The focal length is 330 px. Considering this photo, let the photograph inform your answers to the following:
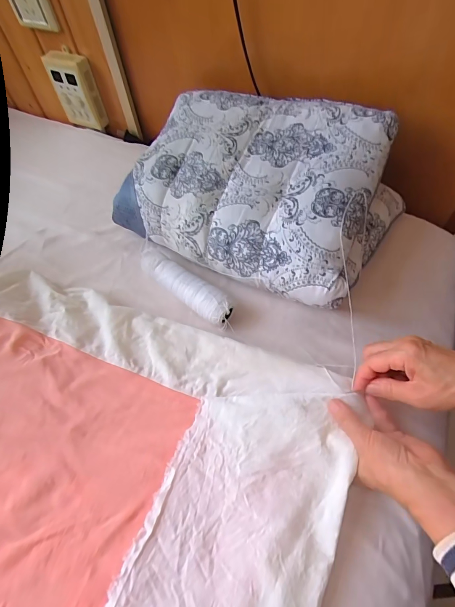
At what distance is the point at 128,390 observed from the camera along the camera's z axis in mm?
385

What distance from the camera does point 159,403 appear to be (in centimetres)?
37.6

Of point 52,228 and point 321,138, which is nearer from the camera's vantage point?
point 321,138

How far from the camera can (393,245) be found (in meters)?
0.50

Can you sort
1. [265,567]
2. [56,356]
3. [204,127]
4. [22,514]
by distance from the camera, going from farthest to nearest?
[204,127] > [56,356] > [22,514] > [265,567]

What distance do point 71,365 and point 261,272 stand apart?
0.25 meters

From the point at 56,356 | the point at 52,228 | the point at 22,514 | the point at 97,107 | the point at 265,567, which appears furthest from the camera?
the point at 97,107

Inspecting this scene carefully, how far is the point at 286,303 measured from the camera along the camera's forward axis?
0.44m

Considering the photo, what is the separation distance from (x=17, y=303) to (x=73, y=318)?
81mm

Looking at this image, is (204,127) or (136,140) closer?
(204,127)

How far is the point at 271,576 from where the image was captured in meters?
0.29

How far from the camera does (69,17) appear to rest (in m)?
0.54

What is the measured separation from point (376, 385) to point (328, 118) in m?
0.33

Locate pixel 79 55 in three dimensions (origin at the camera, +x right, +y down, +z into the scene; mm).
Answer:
(-265, -446, 587)

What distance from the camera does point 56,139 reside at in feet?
2.24

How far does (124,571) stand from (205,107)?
0.56 metres

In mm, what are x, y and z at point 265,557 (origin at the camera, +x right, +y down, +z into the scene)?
(34, 223, 295)

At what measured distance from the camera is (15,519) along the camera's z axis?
32.1 centimetres

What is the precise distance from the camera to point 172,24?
0.49 meters

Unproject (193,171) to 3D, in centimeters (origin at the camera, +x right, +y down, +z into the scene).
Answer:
(-4.6, -17.7, 44.0)

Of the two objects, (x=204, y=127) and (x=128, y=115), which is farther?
(x=128, y=115)

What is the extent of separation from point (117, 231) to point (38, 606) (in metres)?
0.44

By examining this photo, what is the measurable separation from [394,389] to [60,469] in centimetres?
34.3
